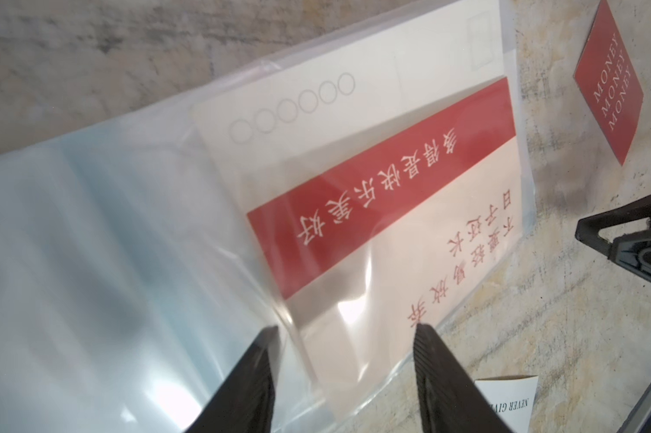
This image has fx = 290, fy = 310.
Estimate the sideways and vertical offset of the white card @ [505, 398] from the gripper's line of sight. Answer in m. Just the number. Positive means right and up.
[0.123, -0.160]
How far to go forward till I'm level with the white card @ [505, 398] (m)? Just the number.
0.069
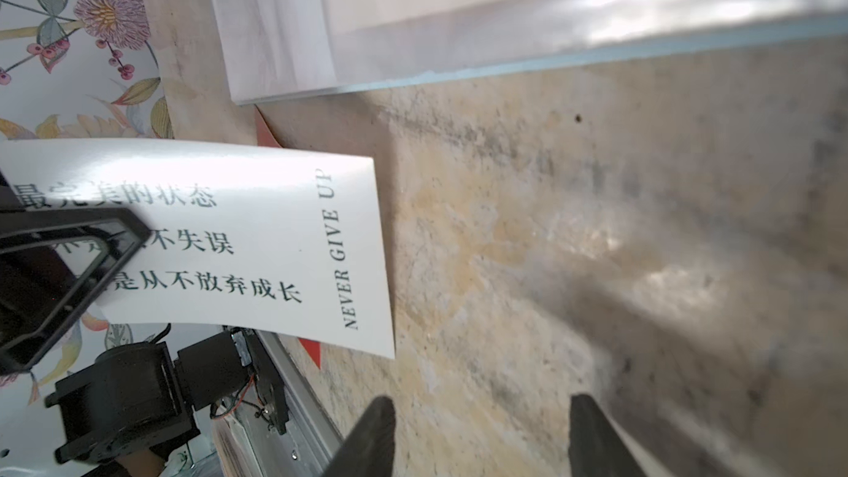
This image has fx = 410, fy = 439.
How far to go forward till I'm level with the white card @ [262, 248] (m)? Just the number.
0.075
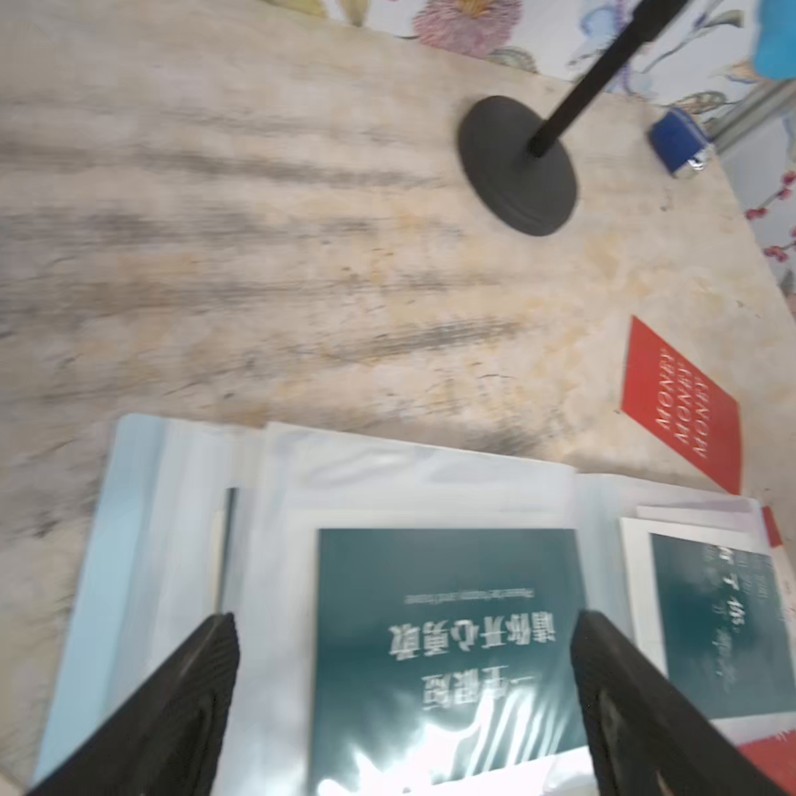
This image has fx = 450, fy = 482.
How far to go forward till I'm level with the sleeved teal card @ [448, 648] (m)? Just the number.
0.064
